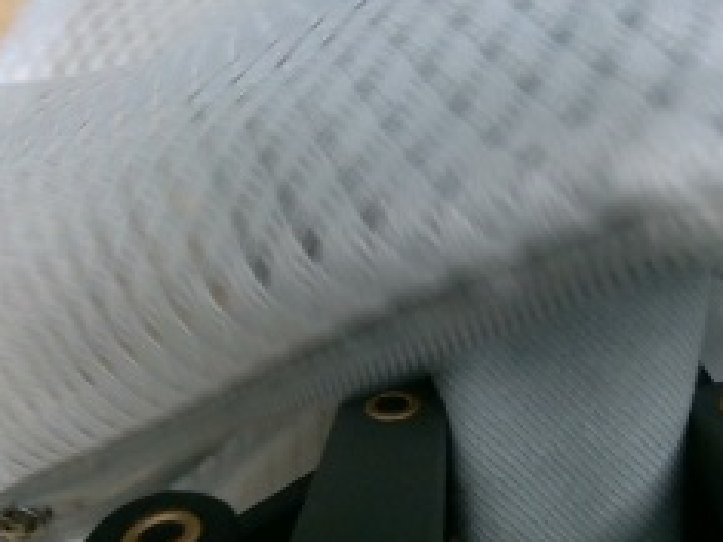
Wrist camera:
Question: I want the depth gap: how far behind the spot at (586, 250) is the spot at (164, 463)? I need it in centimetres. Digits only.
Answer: 4.5

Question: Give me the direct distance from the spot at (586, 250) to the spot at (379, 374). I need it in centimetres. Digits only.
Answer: 3.0

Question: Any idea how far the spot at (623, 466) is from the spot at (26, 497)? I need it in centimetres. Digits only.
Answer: 10.0

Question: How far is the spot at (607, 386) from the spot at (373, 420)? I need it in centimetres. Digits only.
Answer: 2.7

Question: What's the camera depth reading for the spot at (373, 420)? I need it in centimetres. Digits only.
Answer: 7.6

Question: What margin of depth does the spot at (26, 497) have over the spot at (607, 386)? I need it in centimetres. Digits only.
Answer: 5.0

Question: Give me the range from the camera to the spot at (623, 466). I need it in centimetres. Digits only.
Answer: 7.0

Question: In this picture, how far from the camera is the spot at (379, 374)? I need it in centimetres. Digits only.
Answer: 8.4

